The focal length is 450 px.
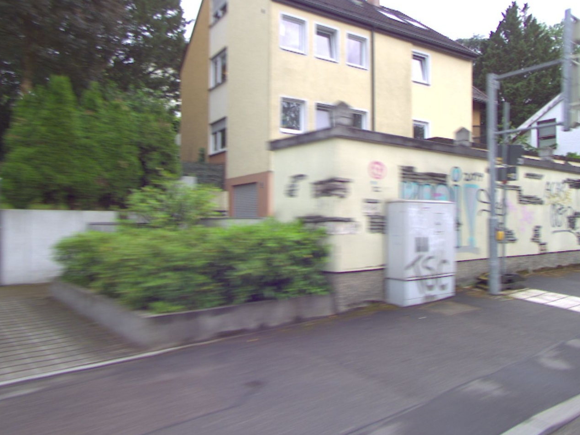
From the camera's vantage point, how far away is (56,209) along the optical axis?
10.4 metres

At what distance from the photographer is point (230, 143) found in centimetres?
1684

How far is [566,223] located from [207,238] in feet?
27.5

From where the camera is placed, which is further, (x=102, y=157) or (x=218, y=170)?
(x=218, y=170)

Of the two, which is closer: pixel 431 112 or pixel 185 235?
pixel 185 235

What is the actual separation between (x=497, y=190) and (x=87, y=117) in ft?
27.8

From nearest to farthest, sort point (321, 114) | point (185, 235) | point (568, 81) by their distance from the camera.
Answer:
1. point (185, 235)
2. point (568, 81)
3. point (321, 114)

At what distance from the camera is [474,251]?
7.97m

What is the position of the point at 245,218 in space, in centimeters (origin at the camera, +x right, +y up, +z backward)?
(-60, -2, -610)

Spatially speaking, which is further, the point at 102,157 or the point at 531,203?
the point at 102,157

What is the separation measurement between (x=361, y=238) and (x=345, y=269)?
1.67 ft

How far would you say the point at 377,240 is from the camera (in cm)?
655

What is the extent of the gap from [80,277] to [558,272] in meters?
8.06

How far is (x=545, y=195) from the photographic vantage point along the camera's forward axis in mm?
9315

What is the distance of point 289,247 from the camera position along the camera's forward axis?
5707mm

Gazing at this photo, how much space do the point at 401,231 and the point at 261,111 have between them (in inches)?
373

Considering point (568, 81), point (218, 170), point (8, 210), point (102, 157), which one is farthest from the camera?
point (218, 170)

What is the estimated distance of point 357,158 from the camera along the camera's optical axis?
20.8 feet

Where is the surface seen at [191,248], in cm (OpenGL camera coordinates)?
(-116, -35, -536)

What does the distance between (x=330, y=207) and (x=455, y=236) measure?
2.11 metres

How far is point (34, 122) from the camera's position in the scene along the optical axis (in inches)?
366

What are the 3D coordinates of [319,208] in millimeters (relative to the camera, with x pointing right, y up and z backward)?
(409, 124, -6384)

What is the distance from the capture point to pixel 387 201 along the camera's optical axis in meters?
6.59
